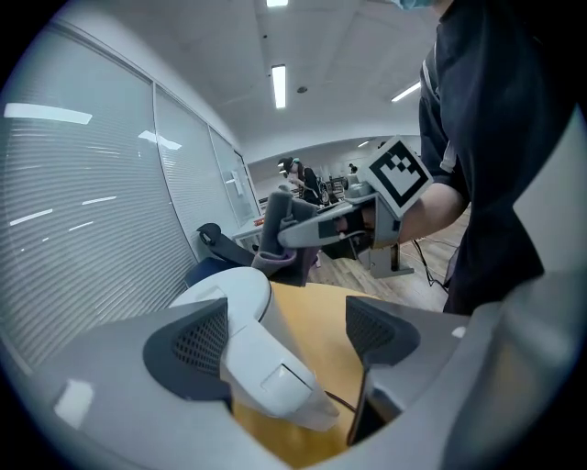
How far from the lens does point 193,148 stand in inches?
46.22

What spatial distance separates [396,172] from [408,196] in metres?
0.027

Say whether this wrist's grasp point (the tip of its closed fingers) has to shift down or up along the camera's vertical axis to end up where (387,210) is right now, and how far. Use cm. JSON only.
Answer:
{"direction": "up", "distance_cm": 7.6}

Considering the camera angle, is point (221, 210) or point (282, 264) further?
point (221, 210)

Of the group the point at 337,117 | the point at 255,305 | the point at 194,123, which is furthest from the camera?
the point at 337,117

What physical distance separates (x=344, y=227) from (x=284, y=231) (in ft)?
0.232

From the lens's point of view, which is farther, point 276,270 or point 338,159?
point 338,159

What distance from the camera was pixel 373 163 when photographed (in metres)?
0.115

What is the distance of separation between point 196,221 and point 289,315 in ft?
3.591

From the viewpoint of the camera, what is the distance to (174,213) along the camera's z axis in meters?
0.796

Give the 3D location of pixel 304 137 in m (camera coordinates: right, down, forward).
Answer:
(0.361, -2.933, 3.718)

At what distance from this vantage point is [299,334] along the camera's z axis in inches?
11.96

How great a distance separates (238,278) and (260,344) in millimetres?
95

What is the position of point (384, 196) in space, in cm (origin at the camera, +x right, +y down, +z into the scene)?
(8.8, -3.5, 11.5)

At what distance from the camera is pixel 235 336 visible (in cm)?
7.1

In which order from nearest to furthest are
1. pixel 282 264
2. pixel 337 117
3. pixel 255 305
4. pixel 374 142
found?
pixel 255 305 → pixel 282 264 → pixel 337 117 → pixel 374 142

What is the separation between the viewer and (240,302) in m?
0.111

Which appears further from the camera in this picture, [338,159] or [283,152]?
[338,159]

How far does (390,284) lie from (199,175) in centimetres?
229.5

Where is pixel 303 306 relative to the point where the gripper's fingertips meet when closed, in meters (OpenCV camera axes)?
(0.026, 0.172, 0.287)

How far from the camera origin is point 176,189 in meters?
0.849

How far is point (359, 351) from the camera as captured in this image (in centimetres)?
6.8

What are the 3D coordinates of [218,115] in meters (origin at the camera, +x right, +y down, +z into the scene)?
(-1.532, -2.469, 2.159)

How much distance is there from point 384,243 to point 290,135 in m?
4.623

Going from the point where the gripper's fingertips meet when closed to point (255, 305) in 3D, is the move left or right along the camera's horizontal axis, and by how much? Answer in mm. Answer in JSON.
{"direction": "left", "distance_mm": 38}

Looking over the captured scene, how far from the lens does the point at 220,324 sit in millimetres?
69

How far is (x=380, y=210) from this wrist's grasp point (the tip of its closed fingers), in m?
0.110
